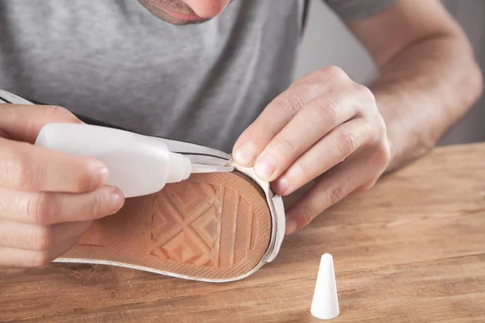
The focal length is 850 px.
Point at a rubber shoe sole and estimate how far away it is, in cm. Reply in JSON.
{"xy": [185, 230], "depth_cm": 59.4}
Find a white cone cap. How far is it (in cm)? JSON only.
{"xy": [326, 291], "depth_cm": 55.6}
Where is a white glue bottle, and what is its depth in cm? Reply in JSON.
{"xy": [120, 156], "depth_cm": 53.2}
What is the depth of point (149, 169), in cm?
54.3
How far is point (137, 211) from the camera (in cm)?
59.0
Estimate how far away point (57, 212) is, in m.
0.518
